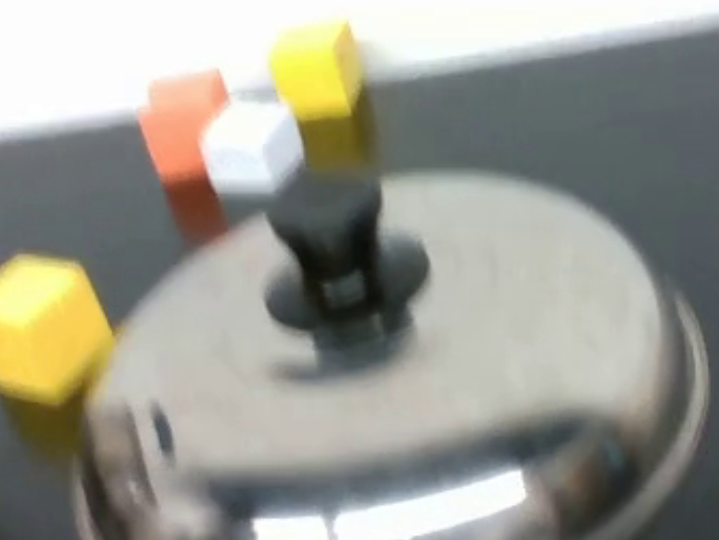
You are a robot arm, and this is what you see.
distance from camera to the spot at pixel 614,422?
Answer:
About 370 mm
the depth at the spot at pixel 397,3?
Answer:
About 662 mm
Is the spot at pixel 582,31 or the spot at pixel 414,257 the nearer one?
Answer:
The spot at pixel 414,257
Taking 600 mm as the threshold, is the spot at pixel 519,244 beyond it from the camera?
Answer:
No
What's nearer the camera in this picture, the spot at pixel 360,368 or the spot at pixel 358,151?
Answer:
The spot at pixel 360,368
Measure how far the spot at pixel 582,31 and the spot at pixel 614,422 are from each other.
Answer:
About 334 mm
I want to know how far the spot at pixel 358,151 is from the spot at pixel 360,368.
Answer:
About 240 mm
